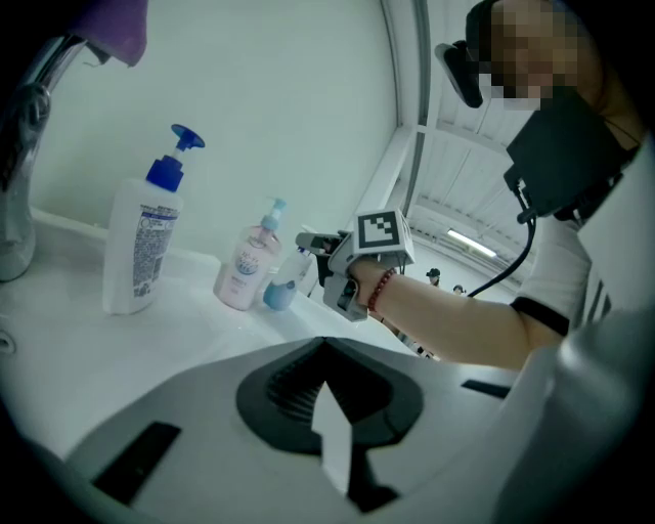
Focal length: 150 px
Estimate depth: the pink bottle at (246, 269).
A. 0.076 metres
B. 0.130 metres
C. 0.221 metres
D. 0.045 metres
C.
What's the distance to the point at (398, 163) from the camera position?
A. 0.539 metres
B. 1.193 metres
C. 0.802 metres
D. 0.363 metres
B.
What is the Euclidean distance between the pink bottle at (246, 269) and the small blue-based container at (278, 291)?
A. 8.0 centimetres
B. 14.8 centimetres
A.
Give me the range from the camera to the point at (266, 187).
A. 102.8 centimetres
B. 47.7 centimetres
B.
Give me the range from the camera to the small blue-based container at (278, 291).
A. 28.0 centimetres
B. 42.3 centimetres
A.
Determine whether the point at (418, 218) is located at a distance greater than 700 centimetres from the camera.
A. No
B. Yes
A.
